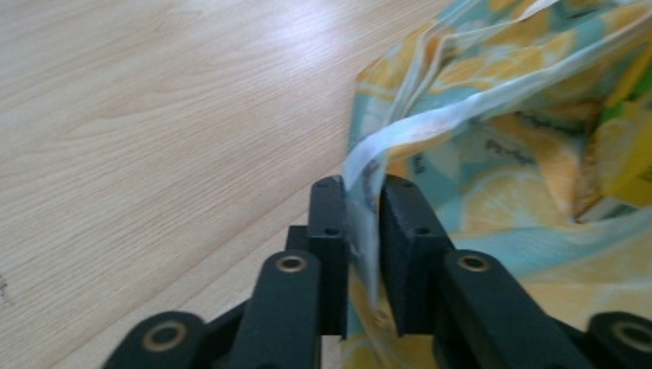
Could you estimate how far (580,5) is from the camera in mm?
148

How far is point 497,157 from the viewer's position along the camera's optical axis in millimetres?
169

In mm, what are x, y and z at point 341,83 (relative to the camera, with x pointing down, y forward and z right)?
(-55, 200, 8)

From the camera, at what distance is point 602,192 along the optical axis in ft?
0.46

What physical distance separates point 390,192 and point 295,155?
0.279 feet

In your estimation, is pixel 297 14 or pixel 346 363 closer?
pixel 346 363

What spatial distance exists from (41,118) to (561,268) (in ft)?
0.82

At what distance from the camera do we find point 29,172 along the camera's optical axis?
0.559ft

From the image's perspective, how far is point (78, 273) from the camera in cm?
14.3

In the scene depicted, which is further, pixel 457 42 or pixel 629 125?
pixel 457 42

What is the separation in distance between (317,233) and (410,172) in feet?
0.29

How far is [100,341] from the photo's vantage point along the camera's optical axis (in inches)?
5.10

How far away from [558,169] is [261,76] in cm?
15.6

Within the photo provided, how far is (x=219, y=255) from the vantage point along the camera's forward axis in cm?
14.7

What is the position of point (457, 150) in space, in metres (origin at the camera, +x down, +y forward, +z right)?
(-0.015, 0.168, 0.060)

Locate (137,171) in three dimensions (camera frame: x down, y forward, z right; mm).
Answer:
(-6, 170, -88)

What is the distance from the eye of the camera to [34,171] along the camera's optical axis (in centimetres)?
17.1

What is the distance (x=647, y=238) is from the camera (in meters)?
0.13

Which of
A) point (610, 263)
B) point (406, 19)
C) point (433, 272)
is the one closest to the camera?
point (433, 272)

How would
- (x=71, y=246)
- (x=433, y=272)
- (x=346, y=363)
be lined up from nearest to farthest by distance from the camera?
1. (x=433, y=272)
2. (x=346, y=363)
3. (x=71, y=246)

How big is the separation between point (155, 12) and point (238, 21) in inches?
2.27

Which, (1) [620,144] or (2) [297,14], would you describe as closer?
(1) [620,144]

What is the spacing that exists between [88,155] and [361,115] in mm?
134
